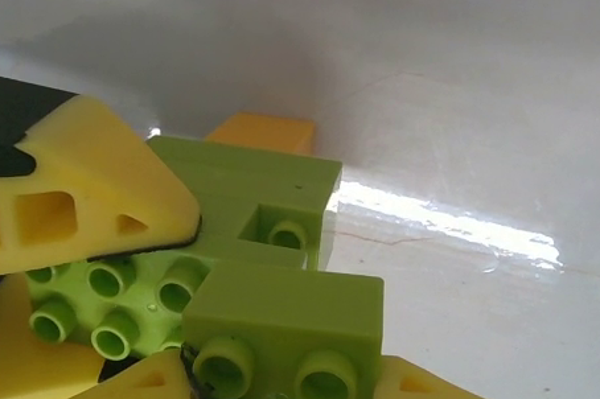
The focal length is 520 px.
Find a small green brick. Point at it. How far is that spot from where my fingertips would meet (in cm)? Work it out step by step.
Where the fingertips would meet: at (283, 385), depth ≈ 9.4 cm
Small green brick: at (266, 325), depth ≈ 8.0 cm
Forward = object depth - fingertip depth = 8.0 - 9.4 = -1.4 cm
Right of the fingertips ≈ -0.3 cm
Down from the fingertips ≈ -1.4 cm
Distance = √(forward² + right² + down²) = √((-1.4)² + (-0.3)² + (-1.4)²) = 2.0 cm
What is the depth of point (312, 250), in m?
0.125
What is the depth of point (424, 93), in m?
0.183
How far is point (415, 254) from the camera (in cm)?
20.7
